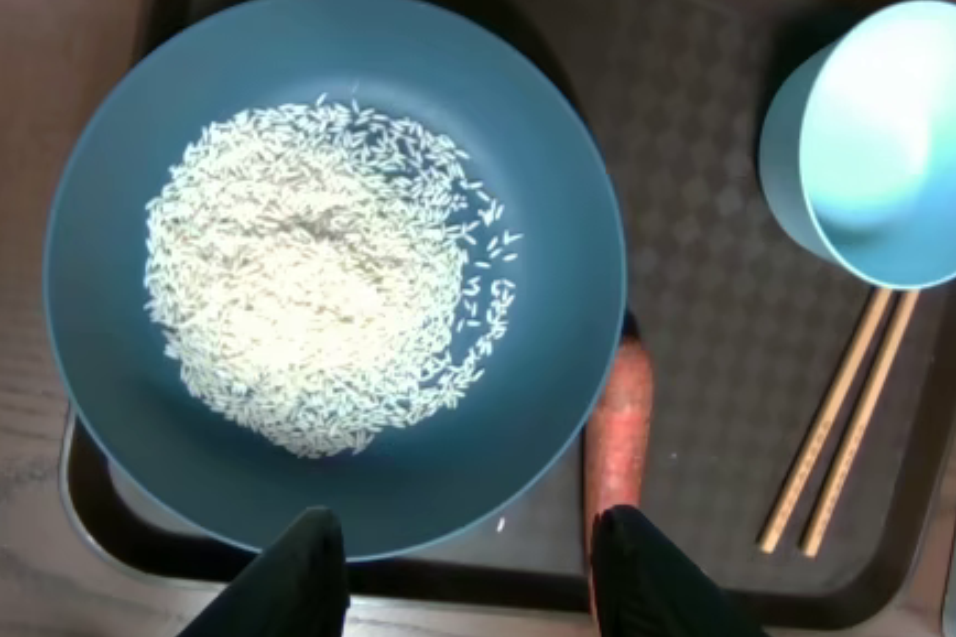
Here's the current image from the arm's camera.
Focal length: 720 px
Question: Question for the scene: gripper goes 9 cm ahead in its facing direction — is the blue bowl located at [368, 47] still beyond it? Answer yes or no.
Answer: Yes.

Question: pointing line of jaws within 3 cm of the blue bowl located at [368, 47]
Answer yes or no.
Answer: No.

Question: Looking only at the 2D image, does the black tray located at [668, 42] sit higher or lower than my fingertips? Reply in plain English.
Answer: In the 2D image, the black tray located at [668, 42] appears higher than the fingertips.

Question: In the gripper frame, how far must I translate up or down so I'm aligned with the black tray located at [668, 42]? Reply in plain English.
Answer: 3.1 cm up in the wrist view.

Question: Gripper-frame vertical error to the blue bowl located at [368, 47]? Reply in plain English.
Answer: The gripper should go 3.6 cm up.

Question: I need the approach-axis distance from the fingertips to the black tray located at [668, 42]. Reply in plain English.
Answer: I'd say 26.2 cm.

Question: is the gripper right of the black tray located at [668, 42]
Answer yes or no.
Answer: No.

